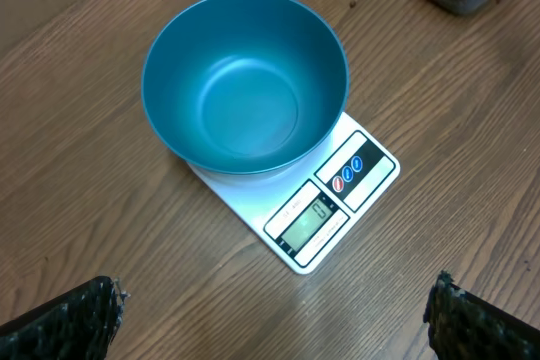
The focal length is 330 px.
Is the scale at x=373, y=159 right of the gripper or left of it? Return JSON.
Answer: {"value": "right"}
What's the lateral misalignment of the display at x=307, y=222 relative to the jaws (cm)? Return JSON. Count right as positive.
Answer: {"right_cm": 3.0}
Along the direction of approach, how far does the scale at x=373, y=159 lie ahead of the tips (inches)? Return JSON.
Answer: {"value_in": 9.2}
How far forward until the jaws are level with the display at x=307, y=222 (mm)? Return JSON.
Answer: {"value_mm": 190}
